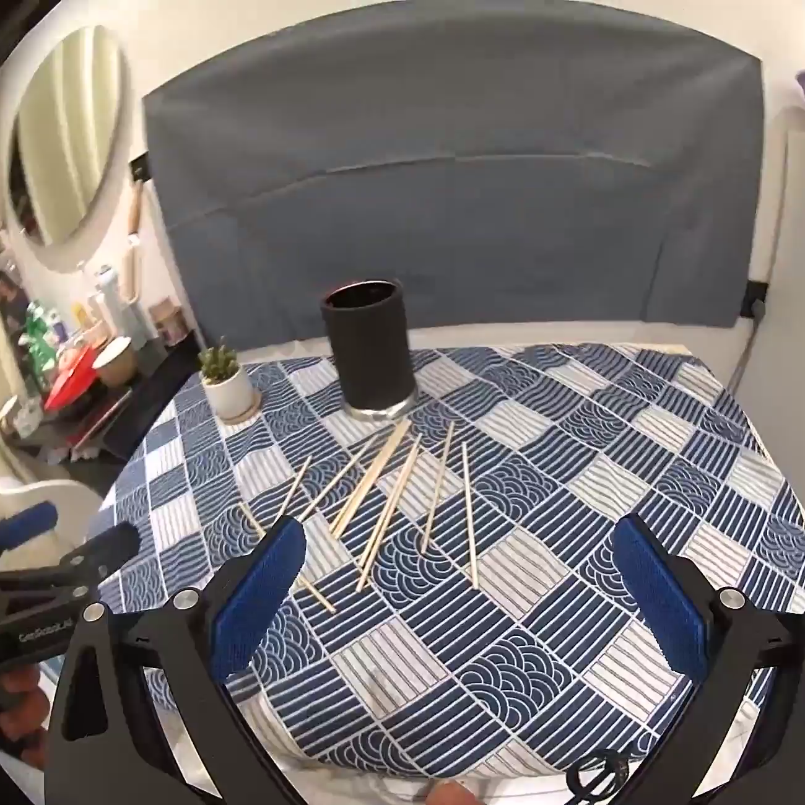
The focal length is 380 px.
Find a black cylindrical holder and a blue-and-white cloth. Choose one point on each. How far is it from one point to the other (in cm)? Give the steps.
Black cylindrical holder: at (363, 317), depth ≈ 42.8 cm
Blue-and-white cloth: at (429, 675), depth ≈ 25.7 cm
Offset in the image plane ≈ 33.7 cm
Depth offset = 42.8 - 25.7 = 17.1 cm
Total distance = √(offset in the image plane² + depth offset²) = √(33.7² + 17.1²) = 37.8 cm
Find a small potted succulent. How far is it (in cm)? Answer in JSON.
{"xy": [230, 389], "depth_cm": 49.9}
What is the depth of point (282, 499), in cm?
41.2
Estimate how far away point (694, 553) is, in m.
0.314
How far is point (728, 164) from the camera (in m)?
0.448
